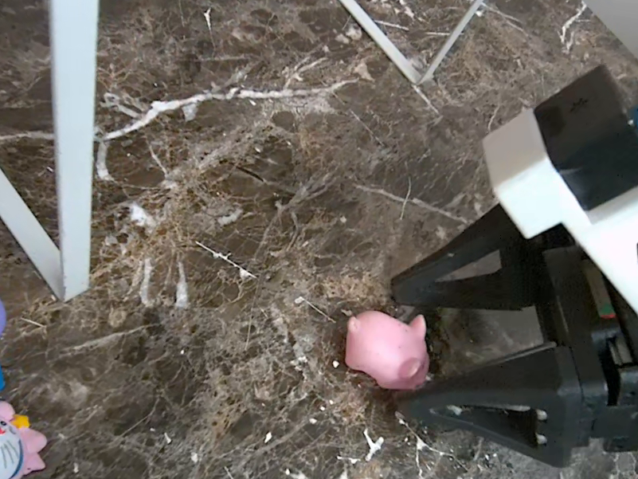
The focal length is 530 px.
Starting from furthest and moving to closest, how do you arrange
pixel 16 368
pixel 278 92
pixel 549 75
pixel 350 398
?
pixel 549 75, pixel 278 92, pixel 350 398, pixel 16 368

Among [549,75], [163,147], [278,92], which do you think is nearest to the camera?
[163,147]

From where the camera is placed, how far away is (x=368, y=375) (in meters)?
0.273

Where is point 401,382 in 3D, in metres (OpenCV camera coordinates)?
(0.041, 0.068, 0.263)

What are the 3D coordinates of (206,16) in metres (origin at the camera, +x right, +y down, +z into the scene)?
(-0.073, -0.133, 0.358)

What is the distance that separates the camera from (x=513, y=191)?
17.8 centimetres

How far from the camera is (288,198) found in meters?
0.311

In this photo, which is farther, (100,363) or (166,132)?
(166,132)

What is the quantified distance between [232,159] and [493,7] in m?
0.321

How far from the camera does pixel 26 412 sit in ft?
0.675

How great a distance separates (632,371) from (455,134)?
0.228 metres

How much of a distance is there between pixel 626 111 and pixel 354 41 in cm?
26.6

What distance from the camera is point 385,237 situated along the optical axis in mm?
324

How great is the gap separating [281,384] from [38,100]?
18.5cm

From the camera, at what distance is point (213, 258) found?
10.73 inches

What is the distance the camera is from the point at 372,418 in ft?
0.859

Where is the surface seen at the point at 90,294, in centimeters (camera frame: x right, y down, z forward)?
(-10.5, 2.4, 24.0)

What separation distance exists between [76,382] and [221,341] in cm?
6.6

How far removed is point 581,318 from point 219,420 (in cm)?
15.9

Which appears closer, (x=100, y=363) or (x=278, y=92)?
(x=100, y=363)

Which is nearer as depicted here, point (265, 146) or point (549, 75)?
point (265, 146)

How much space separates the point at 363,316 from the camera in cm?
26.5

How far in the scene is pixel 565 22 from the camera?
1.794 feet
